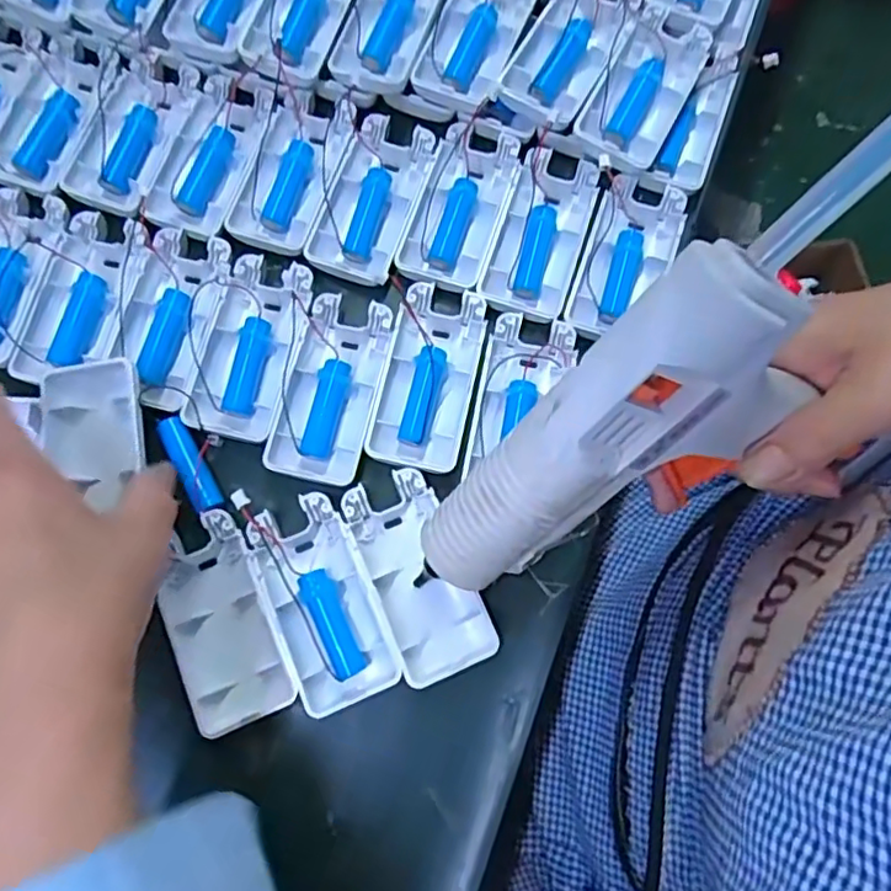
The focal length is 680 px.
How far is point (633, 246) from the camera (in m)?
0.350
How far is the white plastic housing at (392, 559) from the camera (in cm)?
31.3
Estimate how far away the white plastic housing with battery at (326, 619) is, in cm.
31.0
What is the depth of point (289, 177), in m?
0.359
